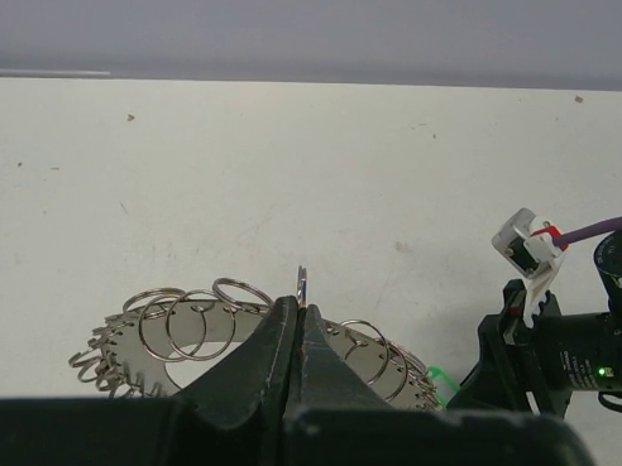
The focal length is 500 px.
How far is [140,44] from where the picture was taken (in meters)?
0.592

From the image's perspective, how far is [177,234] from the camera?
19.96 inches

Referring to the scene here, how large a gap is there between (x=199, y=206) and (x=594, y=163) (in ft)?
1.768

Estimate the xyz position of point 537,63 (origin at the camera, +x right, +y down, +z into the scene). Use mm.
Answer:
(330, -246, 726)

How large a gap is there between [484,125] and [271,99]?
0.293m

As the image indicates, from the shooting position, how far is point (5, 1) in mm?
522

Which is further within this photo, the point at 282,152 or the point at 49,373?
the point at 282,152

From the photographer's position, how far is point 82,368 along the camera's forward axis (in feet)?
1.324

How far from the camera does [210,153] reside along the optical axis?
571mm

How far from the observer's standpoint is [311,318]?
0.125 metres

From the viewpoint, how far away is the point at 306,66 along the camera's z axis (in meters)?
0.659

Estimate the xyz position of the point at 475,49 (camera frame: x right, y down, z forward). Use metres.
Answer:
(0.224, -0.249, 0.683)

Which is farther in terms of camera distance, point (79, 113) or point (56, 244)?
point (79, 113)

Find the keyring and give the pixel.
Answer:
(146, 341)

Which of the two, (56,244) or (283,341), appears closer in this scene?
(283,341)

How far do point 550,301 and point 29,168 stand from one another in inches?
20.12

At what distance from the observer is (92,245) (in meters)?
0.483

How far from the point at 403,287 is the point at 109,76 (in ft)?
1.420
